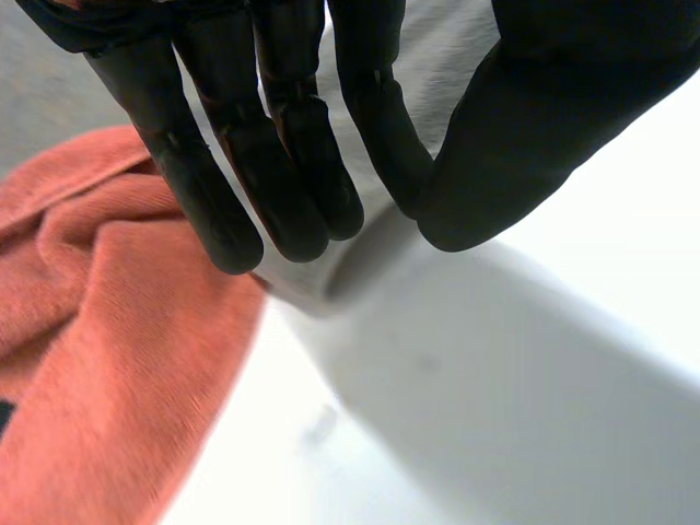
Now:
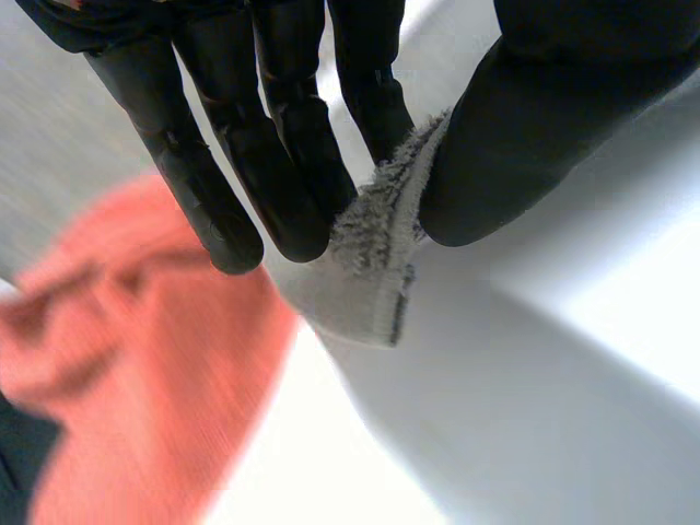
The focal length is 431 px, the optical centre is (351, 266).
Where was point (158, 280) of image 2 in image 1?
[112, 231]
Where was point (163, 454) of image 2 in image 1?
[126, 419]
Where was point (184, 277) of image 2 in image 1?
[142, 229]
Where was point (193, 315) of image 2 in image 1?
[154, 268]
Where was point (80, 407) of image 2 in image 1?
[26, 377]
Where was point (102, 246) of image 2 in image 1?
[45, 198]
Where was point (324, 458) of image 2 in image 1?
[309, 408]
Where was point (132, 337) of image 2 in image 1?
[84, 291]
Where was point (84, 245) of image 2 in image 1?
[24, 199]
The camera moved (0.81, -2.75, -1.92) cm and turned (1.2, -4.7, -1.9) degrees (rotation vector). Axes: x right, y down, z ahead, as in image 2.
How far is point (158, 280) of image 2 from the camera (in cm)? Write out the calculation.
Same point in image 1: (112, 231)
Lens distortion: small
Without the rotation = (112, 231) rotated by (-1.2, 4.7, 1.9) degrees = (158, 234)
Parallax in y = 234 - 280 = -46 px
Pixels from centre = 234 - 266 = -32 px
Depth = (focal length * move down - pixels from centre * move ahead) / parallax = (431 * (-2.75) - (-32) * (-1.92)) / (-46) = (-1185.25 - 61.44) / (-46) = -1246.69 / (-46) = 27.1 cm
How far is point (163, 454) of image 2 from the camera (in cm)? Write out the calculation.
Same point in image 1: (126, 419)
Lens distortion: small
Without the rotation = (126, 419) rotated by (-1.2, 4.7, 1.9) degrees = (163, 416)
Parallax in y = 416 - 454 = -38 px
Pixels from centre = 416 - 266 = 150 px
Depth = (focal length * move down - pixels from centre * move ahead) / parallax = (431 * (-2.75) - 150 * (-1.92)) / (-38) = (-1185.25 - (-288)) / (-38) = -897.25 / (-38) = 23.6 cm
